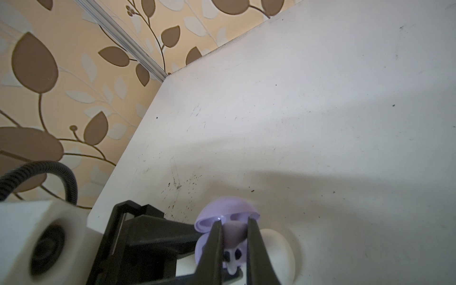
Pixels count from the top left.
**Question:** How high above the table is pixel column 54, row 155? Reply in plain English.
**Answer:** Its height is 127 millimetres.

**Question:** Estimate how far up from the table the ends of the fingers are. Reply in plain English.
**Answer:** The drop is 100 millimetres.

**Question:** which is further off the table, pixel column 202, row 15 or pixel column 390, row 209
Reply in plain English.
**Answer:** Pixel column 202, row 15 is higher.

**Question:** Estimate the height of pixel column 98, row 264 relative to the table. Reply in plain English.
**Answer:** It's 115 millimetres up.

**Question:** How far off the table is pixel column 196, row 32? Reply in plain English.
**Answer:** Its height is 65 millimetres.

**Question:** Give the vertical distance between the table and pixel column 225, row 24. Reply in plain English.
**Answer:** Its height is 42 millimetres.

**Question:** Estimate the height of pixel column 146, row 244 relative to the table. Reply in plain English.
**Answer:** It's 99 millimetres up.

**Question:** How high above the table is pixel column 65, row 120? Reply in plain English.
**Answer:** Its height is 159 millimetres.

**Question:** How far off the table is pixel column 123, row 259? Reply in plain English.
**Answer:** It's 109 millimetres up.

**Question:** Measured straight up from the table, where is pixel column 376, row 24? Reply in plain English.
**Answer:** Its height is 0 millimetres.

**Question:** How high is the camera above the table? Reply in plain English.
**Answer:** The camera is at 191 millimetres.

